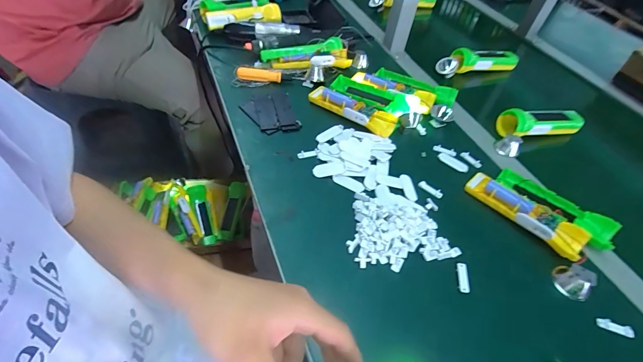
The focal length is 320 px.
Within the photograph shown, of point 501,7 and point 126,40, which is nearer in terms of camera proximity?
point 126,40

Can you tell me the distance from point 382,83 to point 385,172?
21.4 cm

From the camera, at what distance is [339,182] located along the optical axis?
48.5 centimetres

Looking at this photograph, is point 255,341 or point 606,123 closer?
point 255,341

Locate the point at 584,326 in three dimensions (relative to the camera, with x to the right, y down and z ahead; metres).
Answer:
(0.314, 0.174, 0.380)

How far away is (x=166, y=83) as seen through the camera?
915 mm

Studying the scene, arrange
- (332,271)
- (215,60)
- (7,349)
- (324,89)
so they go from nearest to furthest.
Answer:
(7,349)
(332,271)
(324,89)
(215,60)

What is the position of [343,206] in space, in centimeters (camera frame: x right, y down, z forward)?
(3.2, 3.6, 45.4)

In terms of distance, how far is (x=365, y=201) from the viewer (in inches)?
17.94

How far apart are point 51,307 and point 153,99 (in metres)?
0.836

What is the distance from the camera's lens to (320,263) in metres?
0.397

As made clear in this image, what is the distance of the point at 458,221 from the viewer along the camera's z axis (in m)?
0.452

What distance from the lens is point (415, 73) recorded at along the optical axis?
758 mm

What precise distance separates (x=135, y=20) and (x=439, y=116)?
94.0 centimetres

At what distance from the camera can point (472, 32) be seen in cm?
134.8

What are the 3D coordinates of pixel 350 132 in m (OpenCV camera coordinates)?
(0.050, -0.083, 0.552)

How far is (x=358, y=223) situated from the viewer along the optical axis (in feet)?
1.397

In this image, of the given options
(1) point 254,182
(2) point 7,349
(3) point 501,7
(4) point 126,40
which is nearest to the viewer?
(2) point 7,349

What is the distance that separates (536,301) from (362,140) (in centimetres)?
32.5

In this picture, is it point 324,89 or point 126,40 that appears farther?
point 126,40

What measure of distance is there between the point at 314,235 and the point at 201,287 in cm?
20.3

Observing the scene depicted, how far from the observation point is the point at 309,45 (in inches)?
26.11

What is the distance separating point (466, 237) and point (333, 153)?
0.228m
